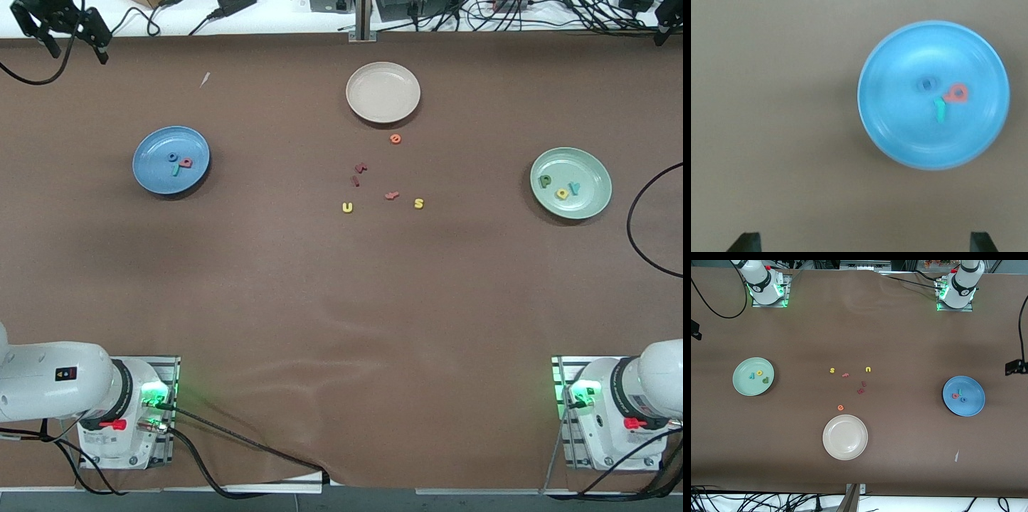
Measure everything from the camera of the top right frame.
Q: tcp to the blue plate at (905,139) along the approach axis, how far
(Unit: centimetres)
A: 32.9 centimetres
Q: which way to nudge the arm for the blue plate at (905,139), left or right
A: Right
